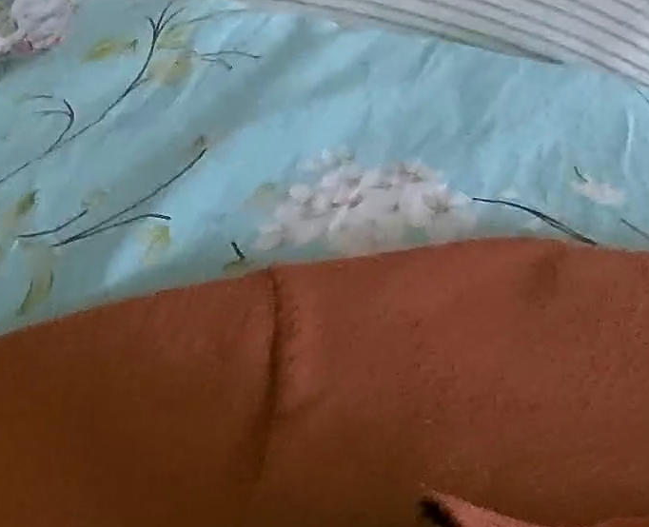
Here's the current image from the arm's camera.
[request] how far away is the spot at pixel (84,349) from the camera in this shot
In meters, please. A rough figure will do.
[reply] 0.16 meters
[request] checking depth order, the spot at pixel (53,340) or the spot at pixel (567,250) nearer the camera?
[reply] the spot at pixel (53,340)
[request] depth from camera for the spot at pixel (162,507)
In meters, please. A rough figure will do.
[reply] 0.13 meters
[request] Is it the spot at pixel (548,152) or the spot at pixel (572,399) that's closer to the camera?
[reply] the spot at pixel (572,399)
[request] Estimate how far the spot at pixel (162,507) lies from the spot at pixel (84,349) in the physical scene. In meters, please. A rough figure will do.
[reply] 0.05 meters
